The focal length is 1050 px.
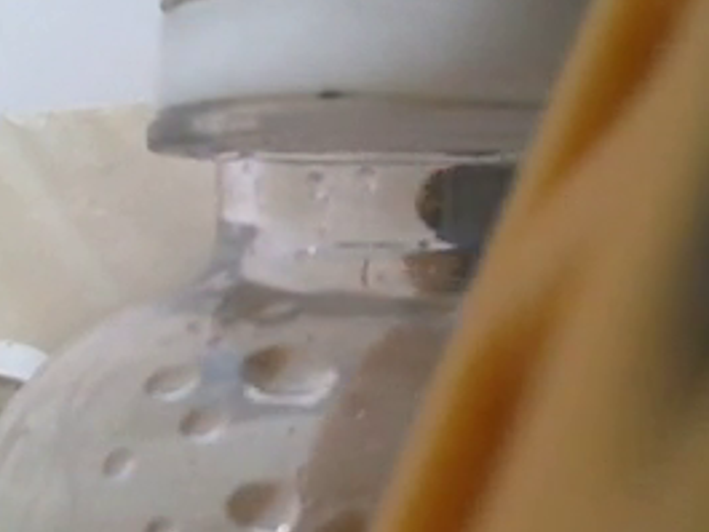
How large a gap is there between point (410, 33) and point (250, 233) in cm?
1.8

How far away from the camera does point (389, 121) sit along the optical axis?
2.80 inches

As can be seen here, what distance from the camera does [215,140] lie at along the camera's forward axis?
0.243ft

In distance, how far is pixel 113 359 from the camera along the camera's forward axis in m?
0.074

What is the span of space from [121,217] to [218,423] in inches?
14.09

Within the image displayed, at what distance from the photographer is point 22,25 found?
652 millimetres

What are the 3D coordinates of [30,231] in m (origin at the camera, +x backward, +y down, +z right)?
(-0.403, -0.012, -0.121)

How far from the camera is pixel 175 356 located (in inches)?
2.79

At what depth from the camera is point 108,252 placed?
0.416 m

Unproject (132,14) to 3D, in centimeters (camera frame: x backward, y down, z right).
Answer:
(-71.1, -16.0, -14.3)

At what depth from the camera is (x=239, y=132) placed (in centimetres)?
7.3

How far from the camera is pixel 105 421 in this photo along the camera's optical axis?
0.227ft

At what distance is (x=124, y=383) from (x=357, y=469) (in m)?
0.018

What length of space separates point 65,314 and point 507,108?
367 mm

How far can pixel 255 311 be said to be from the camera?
73mm

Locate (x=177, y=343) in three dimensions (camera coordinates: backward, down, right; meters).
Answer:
(-0.072, 0.005, -0.012)

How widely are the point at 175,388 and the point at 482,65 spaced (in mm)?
29
